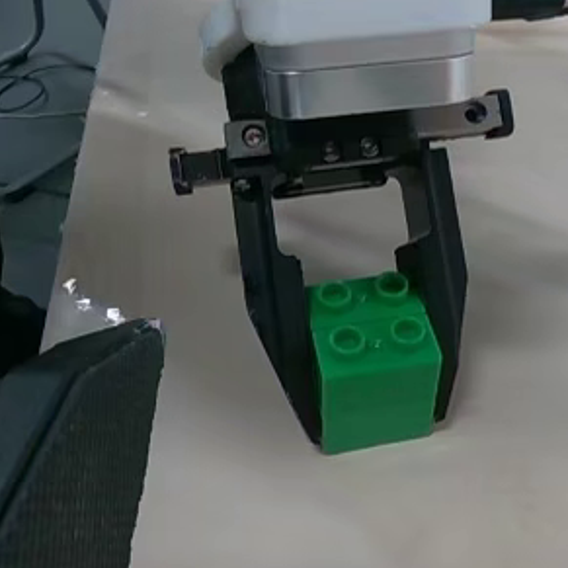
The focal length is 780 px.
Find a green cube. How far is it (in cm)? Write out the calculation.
Position in the image: (377, 352)
Opposite edges: (368, 278), (386, 441)
Size in the image = sqrt((386 - 368)^2 + (441 - 278)^2) = 164 px
Real size ≈ 4.3 cm
Depth = focal length * real size / size in the image = 780 * 4.3 / 164 = 20.5 cm
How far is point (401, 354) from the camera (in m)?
0.19
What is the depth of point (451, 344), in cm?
20.2
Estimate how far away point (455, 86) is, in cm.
15.8
